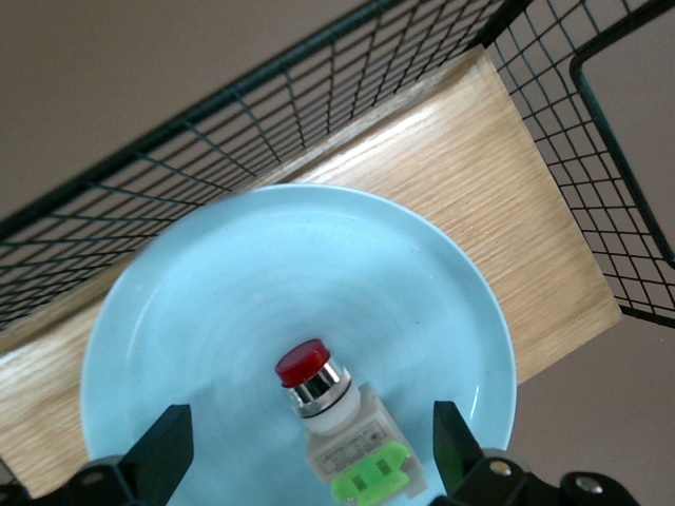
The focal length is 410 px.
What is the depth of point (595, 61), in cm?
35.6
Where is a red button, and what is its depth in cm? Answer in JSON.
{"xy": [308, 357], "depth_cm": 16.9}
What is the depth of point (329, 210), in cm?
18.0
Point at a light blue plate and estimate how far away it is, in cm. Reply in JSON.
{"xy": [272, 268], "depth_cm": 18.5}
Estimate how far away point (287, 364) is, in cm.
17.2
